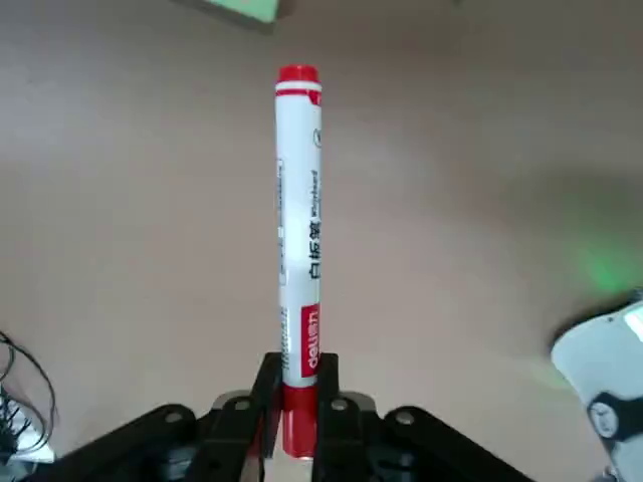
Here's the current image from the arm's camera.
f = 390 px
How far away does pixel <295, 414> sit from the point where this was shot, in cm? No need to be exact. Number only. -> 14
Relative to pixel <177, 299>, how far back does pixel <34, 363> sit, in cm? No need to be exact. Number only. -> 14
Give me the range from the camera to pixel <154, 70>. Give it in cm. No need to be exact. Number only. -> 36
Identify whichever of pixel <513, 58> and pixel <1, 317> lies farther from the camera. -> pixel <1, 317>
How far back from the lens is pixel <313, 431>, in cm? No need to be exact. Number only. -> 14
